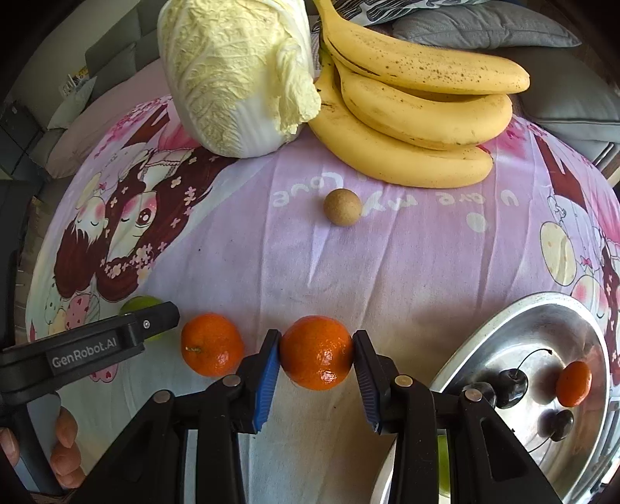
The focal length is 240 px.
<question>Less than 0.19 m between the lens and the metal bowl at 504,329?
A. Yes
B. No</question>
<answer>A. Yes</answer>
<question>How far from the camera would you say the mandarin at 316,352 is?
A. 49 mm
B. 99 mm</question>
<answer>B. 99 mm</answer>
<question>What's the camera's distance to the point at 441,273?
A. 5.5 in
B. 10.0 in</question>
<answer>A. 5.5 in</answer>
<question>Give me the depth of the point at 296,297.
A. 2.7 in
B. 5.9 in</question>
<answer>B. 5.9 in</answer>
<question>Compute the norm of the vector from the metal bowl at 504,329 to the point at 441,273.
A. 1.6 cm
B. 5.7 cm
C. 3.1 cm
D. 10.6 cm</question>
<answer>B. 5.7 cm</answer>
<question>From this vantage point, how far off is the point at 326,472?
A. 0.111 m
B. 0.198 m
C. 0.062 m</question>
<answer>A. 0.111 m</answer>
